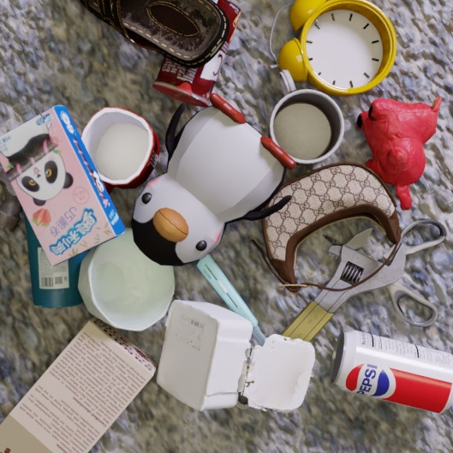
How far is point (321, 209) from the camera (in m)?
0.876
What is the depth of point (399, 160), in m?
0.867
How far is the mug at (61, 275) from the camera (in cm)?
91.6
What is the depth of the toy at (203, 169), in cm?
88.2
